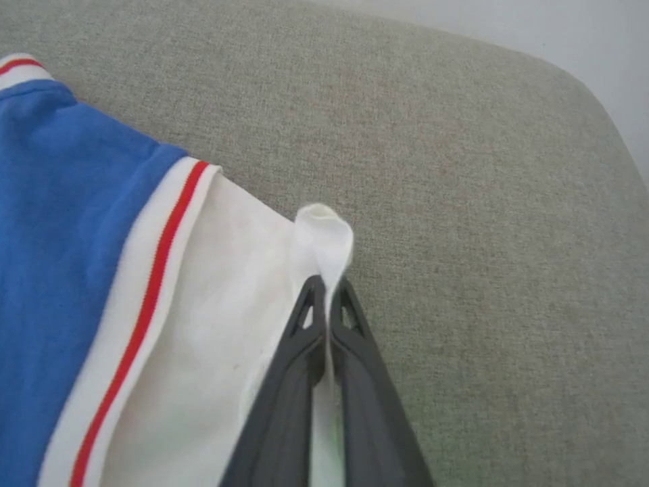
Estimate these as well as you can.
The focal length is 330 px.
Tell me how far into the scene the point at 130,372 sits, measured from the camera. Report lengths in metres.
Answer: It's 0.100 m away.
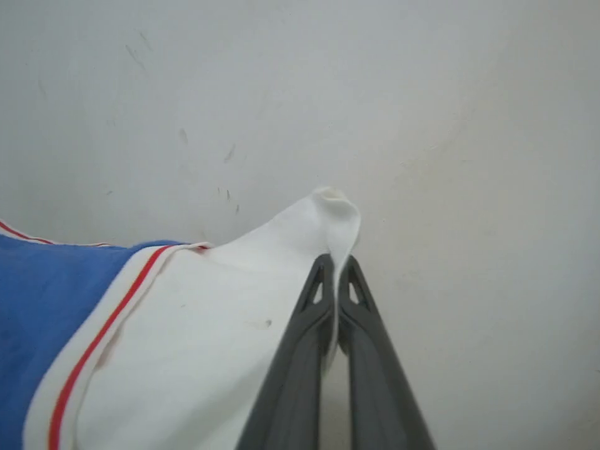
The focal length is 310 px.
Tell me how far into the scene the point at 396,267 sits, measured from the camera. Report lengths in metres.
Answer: It's 0.412 m away.
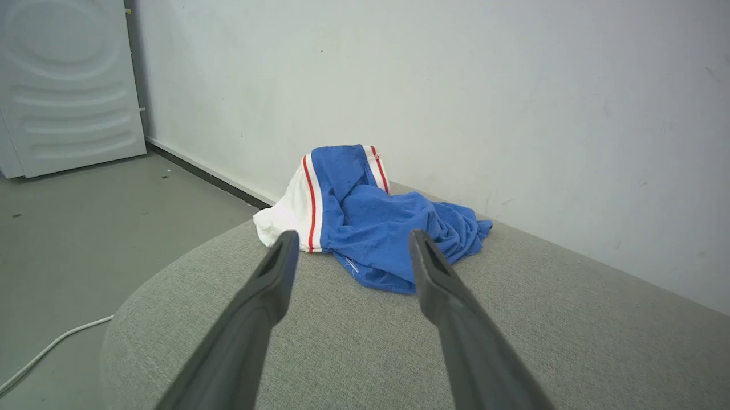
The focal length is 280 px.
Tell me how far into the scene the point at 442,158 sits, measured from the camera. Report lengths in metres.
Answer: It's 0.674 m away.
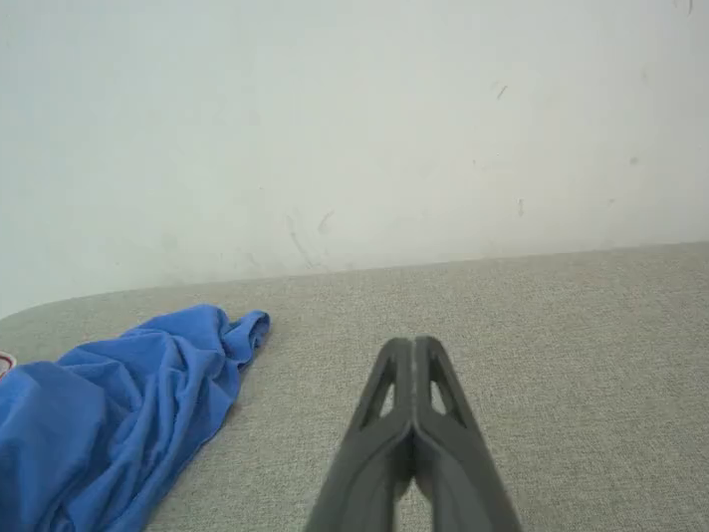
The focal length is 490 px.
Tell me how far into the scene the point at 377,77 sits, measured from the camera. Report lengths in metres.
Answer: It's 0.486 m away.
